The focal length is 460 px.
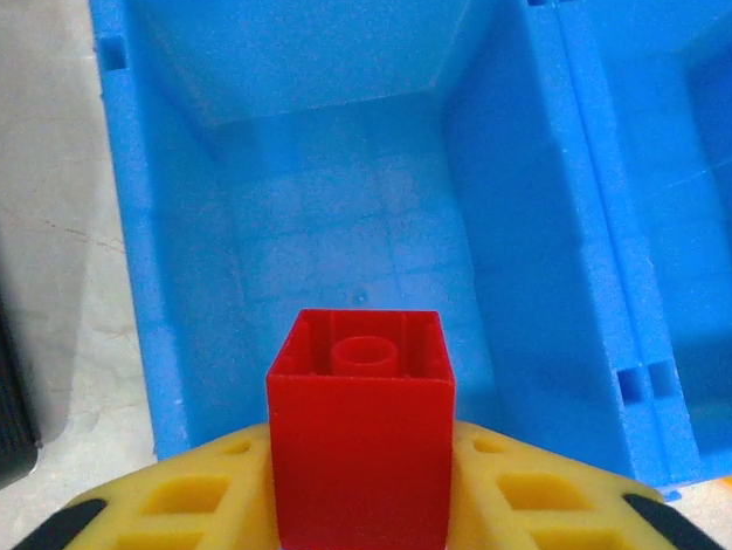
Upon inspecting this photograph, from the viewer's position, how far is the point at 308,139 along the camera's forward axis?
25.4 centimetres

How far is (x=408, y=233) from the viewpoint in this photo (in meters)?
0.256

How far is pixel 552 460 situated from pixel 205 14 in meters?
0.180

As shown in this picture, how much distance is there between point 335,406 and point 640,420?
0.380 feet

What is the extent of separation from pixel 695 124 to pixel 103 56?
0.309 meters

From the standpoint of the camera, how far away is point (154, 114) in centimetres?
15.6

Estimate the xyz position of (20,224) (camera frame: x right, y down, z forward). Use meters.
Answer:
(-0.188, -0.028, 0.244)

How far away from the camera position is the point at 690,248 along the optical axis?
26.7 centimetres

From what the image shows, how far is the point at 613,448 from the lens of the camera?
0.494 feet

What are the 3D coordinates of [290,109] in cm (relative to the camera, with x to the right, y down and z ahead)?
(-4.1, -9.0, 24.9)

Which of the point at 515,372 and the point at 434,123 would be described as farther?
the point at 434,123

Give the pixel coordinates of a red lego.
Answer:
(361, 449)

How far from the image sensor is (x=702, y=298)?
0.265 metres

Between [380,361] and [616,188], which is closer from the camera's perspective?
[380,361]

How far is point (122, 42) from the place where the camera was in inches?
5.65

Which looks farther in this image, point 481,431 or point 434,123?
point 434,123

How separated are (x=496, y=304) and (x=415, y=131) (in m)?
0.107

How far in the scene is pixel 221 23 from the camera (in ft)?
0.569
